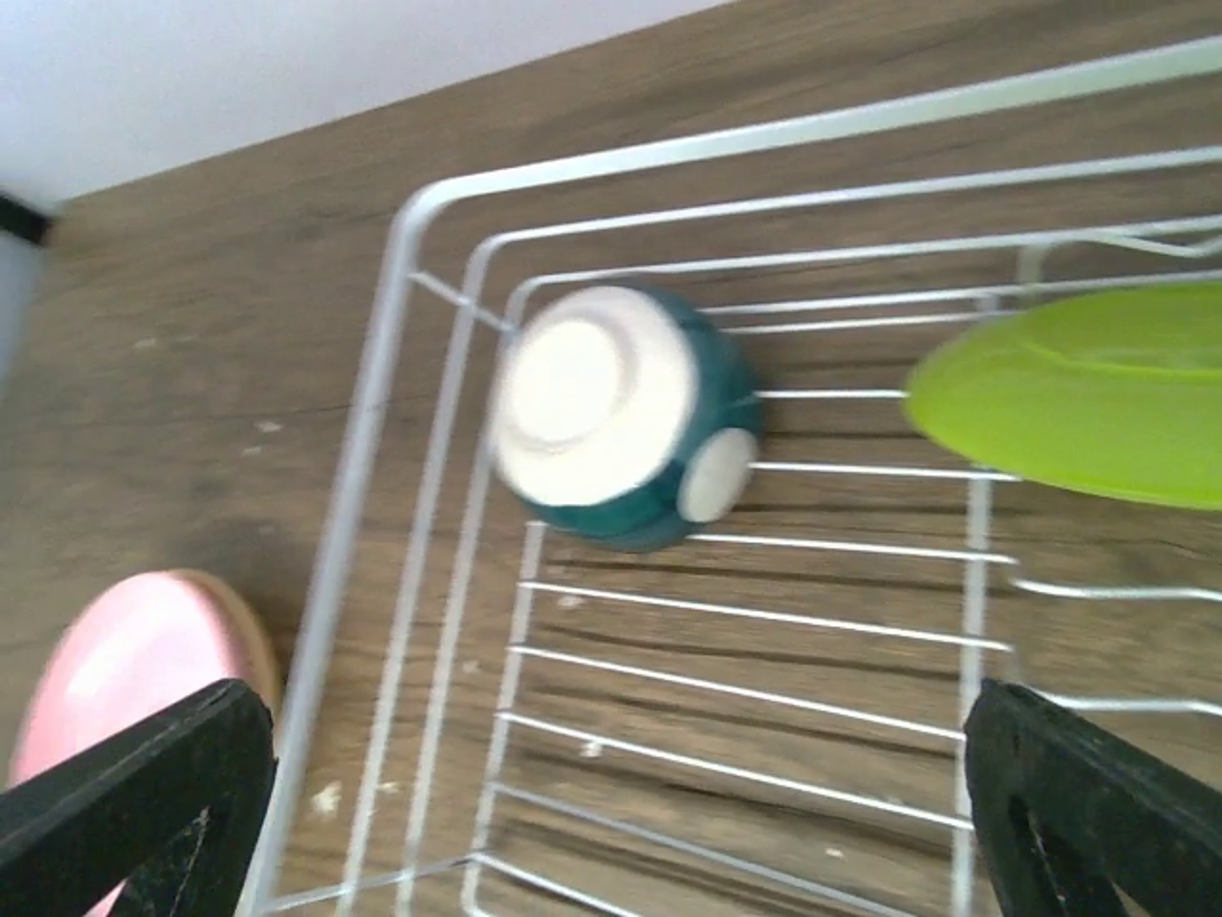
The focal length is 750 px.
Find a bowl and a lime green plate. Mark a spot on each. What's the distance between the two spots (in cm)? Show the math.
Bowl: pixel (625, 402), depth ≈ 27.4 cm
Lime green plate: pixel (1083, 392), depth ≈ 18.1 cm
Offset in the image plane ≈ 11.0 cm
Depth offset = 27.4 − 18.1 = 9.3 cm
Total distance = √(offset in the image plane² + depth offset²) = √(11.0² + 9.3²) = 14.4 cm
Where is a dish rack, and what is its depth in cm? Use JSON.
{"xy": [1180, 243], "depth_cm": 27.5}
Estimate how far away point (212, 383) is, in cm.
53.1
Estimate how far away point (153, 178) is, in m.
0.650
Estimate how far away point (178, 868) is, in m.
0.080
